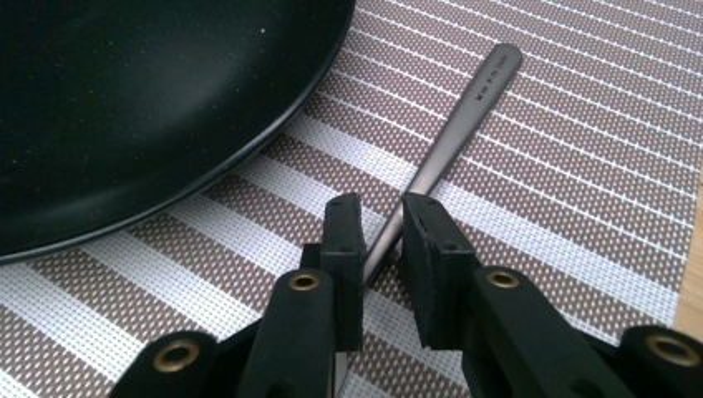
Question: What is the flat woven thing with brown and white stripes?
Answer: A placemat

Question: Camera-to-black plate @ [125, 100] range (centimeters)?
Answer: 12.6

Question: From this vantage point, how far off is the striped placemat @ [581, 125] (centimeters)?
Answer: 13.6

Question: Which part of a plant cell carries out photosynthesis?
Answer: The chloroplast

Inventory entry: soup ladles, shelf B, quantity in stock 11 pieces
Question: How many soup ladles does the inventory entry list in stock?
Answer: The entry lists 11 soup ladles in stock.

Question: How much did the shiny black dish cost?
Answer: I can't tell from the photo what the dish cost.

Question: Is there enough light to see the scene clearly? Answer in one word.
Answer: Yes

